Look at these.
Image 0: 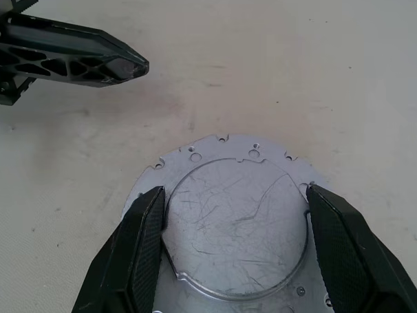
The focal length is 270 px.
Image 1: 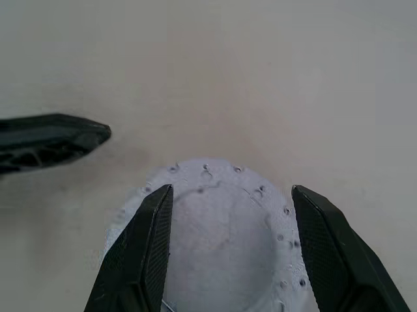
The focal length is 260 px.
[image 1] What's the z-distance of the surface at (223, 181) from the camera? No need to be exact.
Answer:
Roughly 12 cm.
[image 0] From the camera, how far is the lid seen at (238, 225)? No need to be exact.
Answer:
10 cm, roughly.
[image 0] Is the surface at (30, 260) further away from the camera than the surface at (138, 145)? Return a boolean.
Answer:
false
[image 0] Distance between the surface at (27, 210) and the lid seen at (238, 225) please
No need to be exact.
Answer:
That's roughly 11 cm.
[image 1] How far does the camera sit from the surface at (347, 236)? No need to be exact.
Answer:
Close to 7 cm.
